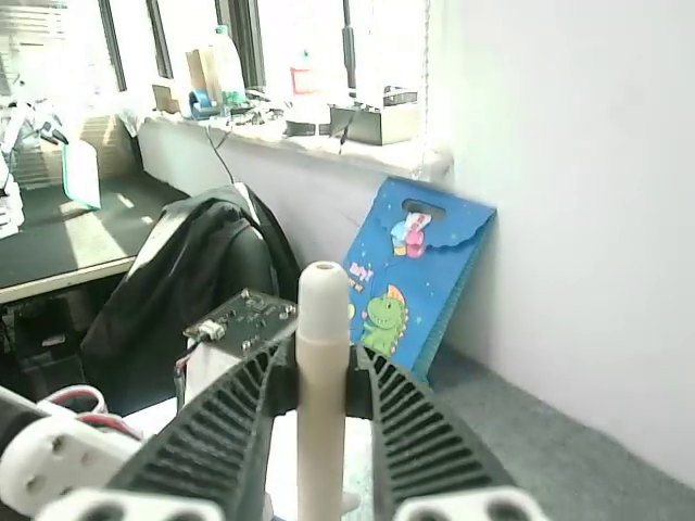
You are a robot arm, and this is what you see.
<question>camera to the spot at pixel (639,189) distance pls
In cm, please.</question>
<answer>approx. 42.6 cm</answer>
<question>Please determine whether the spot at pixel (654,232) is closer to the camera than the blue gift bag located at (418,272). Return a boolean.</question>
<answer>true</answer>
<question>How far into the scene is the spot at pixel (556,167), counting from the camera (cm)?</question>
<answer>approx. 48.1 cm</answer>
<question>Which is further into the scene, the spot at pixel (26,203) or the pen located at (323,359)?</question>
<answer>the spot at pixel (26,203)</answer>
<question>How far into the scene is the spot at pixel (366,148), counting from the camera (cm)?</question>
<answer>approx. 71.1 cm</answer>
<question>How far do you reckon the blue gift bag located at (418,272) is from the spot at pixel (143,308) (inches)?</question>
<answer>approx. 20.5 in</answer>
